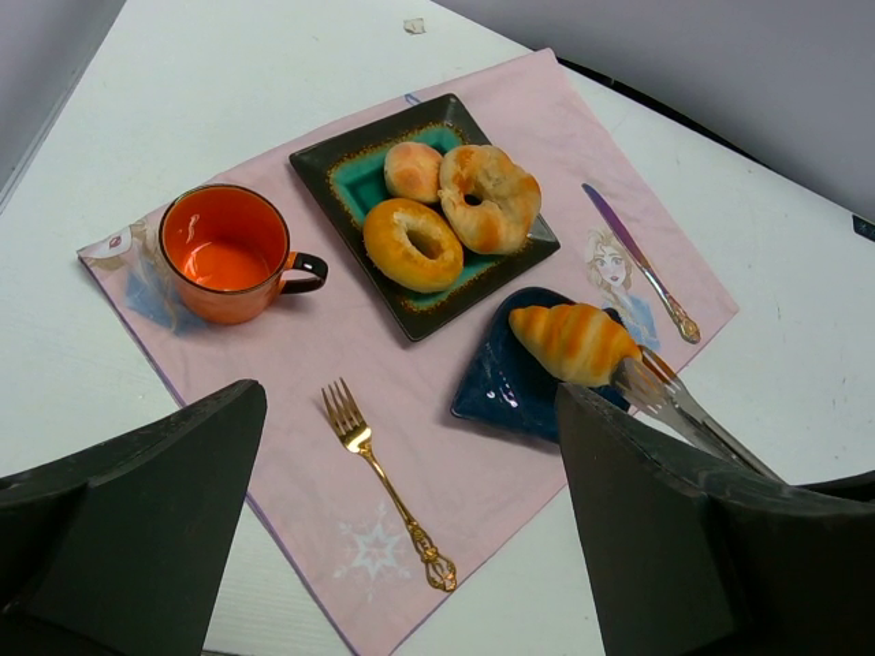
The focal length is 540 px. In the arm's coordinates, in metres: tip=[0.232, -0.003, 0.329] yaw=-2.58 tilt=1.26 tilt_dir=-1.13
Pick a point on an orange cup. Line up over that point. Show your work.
Orange cup: at (223, 235)
Spot straight below the gripper: (278, 479)
Error right in the image: about -0.067 m
Error up in the image: about 0.194 m
Image right, in the arm's axes = (cos(yaw), sin(yaw)) = (cos(-2.58), sin(-2.58)) = (-0.846, -0.533)
Image up, in the arm's axes = (-sin(yaw), cos(yaw)) = (0.533, -0.846)
Move = error right * image right + error up * image up = -0.067 * (-0.846, -0.533) + 0.194 * (0.533, -0.846) = (0.160, -0.128) m
Target = tip + move = (0.232, -0.003) + (0.160, -0.128) = (0.392, -0.131) m
Distance to move = sqrt(0.160^2 + (-0.128)^2) = 0.205 m
Lined up before moving (within 0.02 m)? 0.205 >= 0.02, so no
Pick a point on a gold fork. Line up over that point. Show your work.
Gold fork: at (350, 427)
Spot straight below the gripper: (278, 479)
Error right in the image: about 0.055 m
Error up in the image: about 0.044 m
Image right, in the arm's axes = (cos(yaw), sin(yaw)) = (cos(-2.58), sin(-2.58)) = (-0.846, -0.533)
Image up, in the arm's axes = (-sin(yaw), cos(yaw)) = (0.533, -0.846)
Move = error right * image right + error up * image up = 0.055 * (-0.846, -0.533) + 0.044 * (0.533, -0.846) = (-0.023, -0.067) m
Target = tip + move = (0.232, -0.003) + (-0.023, -0.067) = (0.209, -0.070) m
Distance to move = sqrt((-0.023)^2 + (-0.067)^2) = 0.071 m
Lined up before moving (within 0.02 m)? 0.071 >= 0.02, so no
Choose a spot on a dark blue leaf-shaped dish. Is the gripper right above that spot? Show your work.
Dark blue leaf-shaped dish: at (506, 390)
Spot straight below the gripper: (278, 479)
Error right in the image: about 0.193 m
Error up in the image: about 0.084 m
Image right, in the arm's axes = (cos(yaw), sin(yaw)) = (cos(-2.58), sin(-2.58)) = (-0.846, -0.533)
Image up, in the arm's axes = (-sin(yaw), cos(yaw)) = (0.533, -0.846)
Move = error right * image right + error up * image up = 0.193 * (-0.846, -0.533) + 0.084 * (0.533, -0.846) = (-0.119, -0.174) m
Target = tip + move = (0.232, -0.003) + (-0.119, -0.174) = (0.113, -0.177) m
Distance to move = sqrt((-0.119)^2 + (-0.174)^2) = 0.211 m
Lined up (within 0.02 m)? 0.211 >= 0.02, so no
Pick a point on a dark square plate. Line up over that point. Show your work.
Dark square plate: at (342, 170)
Spot straight below the gripper: (278, 479)
Error right in the image: about 0.027 m
Error up in the image: about 0.282 m
Image right, in the arm's axes = (cos(yaw), sin(yaw)) = (cos(-2.58), sin(-2.58)) = (-0.846, -0.533)
Image up, in the arm's axes = (-sin(yaw), cos(yaw)) = (0.533, -0.846)
Move = error right * image right + error up * image up = 0.027 * (-0.846, -0.533) + 0.282 * (0.533, -0.846) = (0.127, -0.253) m
Target = tip + move = (0.232, -0.003) + (0.127, -0.253) = (0.359, -0.256) m
Distance to move = sqrt(0.127^2 + (-0.253)^2) = 0.283 m
Lined up before moving (within 0.02 m)? 0.283 >= 0.02, so no
